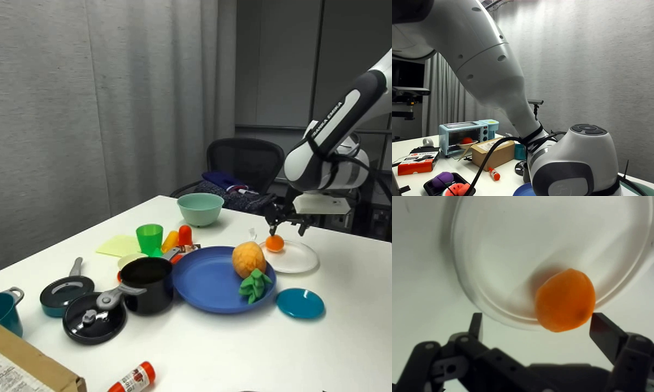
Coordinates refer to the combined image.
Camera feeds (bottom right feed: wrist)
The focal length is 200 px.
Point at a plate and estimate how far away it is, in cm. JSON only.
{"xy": [513, 250], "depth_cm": 17.3}
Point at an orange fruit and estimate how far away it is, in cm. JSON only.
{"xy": [566, 301], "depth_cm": 16.6}
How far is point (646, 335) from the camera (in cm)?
25.9
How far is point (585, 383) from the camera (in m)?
0.09
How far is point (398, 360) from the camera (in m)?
0.23
